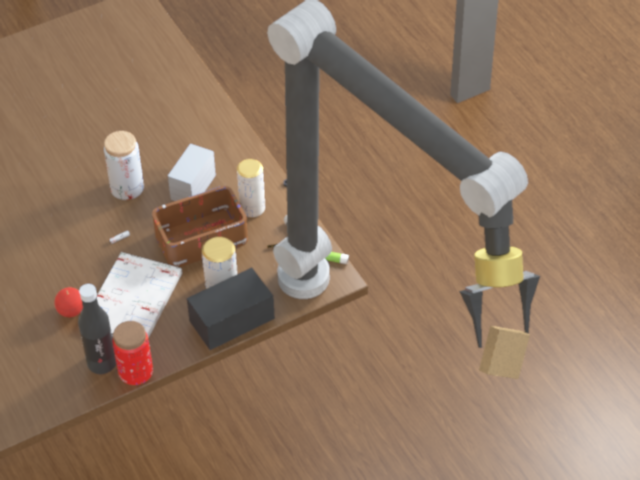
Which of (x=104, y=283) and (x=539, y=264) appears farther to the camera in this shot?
(x=539, y=264)

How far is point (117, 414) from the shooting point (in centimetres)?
405.6

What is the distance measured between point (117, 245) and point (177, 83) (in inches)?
19.48

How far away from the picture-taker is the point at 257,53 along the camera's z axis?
4887 millimetres

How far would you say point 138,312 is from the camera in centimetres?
329.1

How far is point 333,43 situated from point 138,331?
0.713 metres

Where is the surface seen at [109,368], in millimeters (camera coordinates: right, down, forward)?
(-417, 254, 3208)

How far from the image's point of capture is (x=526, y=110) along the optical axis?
471.7 cm

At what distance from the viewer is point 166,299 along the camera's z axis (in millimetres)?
3320

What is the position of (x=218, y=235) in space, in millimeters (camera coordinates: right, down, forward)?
(-210, -9, 3362)

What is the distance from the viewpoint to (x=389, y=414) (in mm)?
4044

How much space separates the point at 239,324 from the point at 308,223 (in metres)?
0.252

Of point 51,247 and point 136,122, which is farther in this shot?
point 136,122

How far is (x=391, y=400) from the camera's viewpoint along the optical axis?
13.356 ft

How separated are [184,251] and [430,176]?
4.446 feet

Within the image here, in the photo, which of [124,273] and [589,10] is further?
[589,10]

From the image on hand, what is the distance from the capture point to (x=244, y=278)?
3263mm
